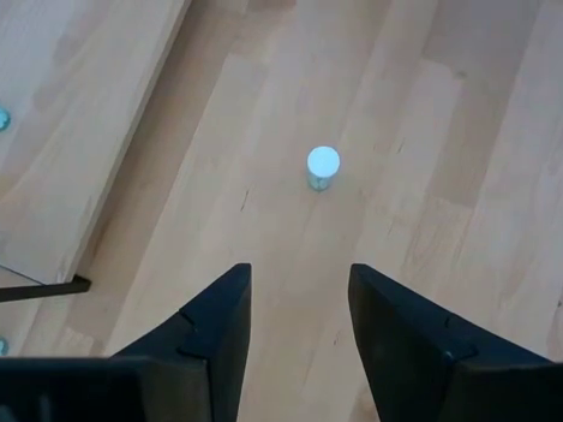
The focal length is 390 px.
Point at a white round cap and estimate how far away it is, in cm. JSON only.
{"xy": [323, 156], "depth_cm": 32.4}
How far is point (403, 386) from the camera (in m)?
0.072
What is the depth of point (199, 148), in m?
0.396
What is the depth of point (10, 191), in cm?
35.9
